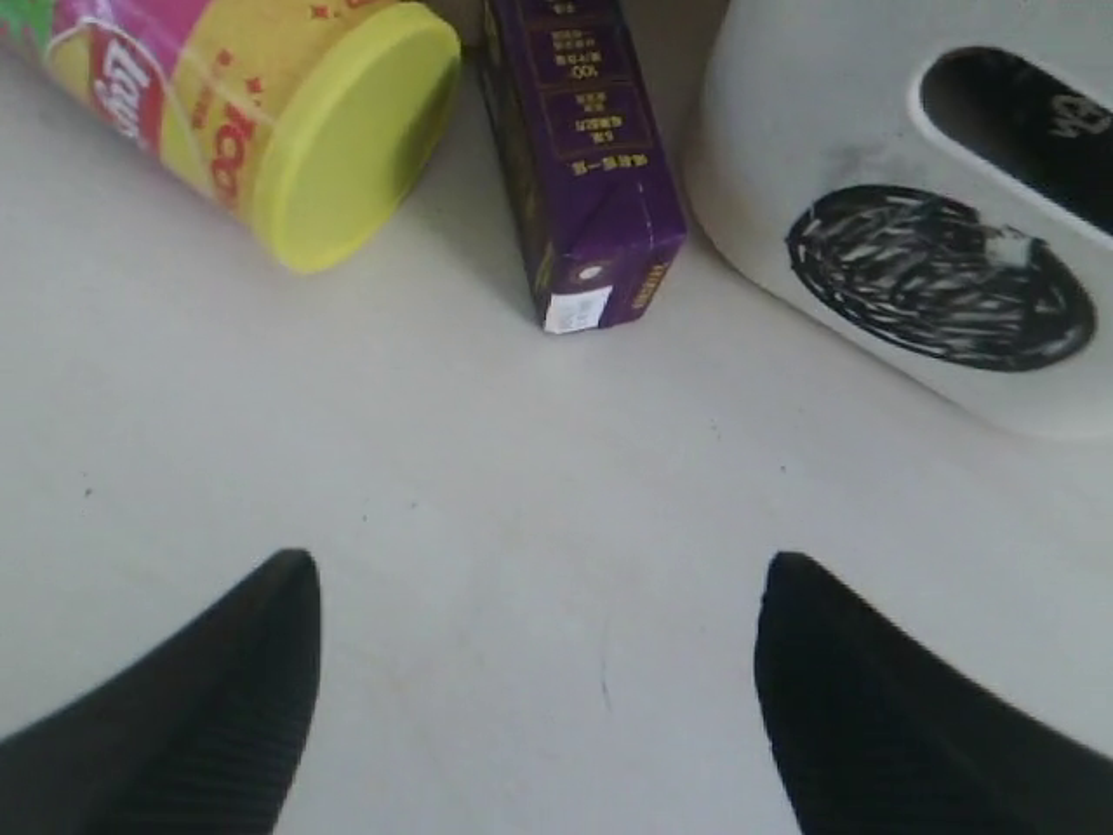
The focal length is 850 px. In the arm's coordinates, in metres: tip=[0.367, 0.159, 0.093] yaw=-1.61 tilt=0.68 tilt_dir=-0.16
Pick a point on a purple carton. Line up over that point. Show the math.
Purple carton: pixel (585, 166)
Spot straight below the gripper: (499, 633)
Offset right in the image ≈ 0.012 m
Offset up in the image ≈ 0.104 m
Image right, in the arm's axes = (cos(yaw), sin(yaw)) = (cos(-1.61), sin(-1.61)) = (-0.039, -0.999)
Image up, in the arm's axes = (-sin(yaw), cos(yaw)) = (0.999, -0.039)
Move = offset right × image right + offset up × image up = 0.012 × (-0.039, -0.999) + 0.104 × (0.999, -0.039) = (0.103, -0.016) m
New position = tip + move = (0.367, 0.159) + (0.103, -0.016) = (0.470, 0.143) m
Length of the move = √(0.103² + (-0.016)²) = 0.104 m
Lined up before the move (within 0.02 m)? 0.104 ≥ 0.02, so no
